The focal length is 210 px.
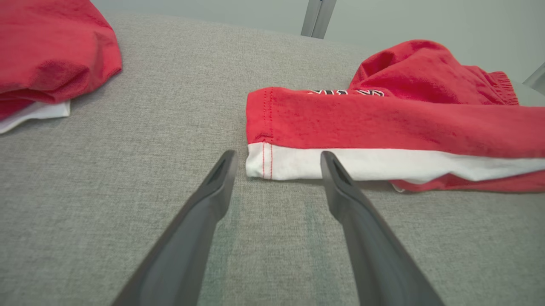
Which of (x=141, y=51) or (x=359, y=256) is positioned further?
(x=141, y=51)

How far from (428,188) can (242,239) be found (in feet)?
0.456

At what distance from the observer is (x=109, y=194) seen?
0.378 feet

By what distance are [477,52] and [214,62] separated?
0.954m

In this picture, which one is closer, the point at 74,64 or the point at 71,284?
the point at 71,284

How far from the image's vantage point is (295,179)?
142 millimetres

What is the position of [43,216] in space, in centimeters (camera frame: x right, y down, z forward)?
(-12.1, 3.7, 10.2)

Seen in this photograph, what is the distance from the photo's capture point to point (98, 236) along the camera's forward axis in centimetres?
10.2

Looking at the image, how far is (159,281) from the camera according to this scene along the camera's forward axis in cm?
5.3

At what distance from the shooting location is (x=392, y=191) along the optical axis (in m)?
0.150

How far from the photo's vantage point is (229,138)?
15.3 cm

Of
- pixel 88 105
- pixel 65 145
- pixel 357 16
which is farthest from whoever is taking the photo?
pixel 357 16

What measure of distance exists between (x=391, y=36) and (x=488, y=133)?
0.640 meters

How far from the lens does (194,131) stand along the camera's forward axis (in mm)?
152

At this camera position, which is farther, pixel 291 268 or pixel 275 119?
pixel 275 119

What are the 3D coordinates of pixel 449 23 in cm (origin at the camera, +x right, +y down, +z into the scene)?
(55.6, -39.0, 62.1)

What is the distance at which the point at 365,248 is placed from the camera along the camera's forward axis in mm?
64

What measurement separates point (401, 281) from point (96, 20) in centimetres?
29.7

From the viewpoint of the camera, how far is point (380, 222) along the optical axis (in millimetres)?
68

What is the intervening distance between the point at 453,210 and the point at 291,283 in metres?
0.133

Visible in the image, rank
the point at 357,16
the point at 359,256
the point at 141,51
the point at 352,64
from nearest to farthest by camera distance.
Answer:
the point at 359,256 → the point at 141,51 → the point at 352,64 → the point at 357,16

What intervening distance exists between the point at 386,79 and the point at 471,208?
0.122 metres

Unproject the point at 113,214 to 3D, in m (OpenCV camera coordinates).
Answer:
(-0.086, 0.037, 0.109)
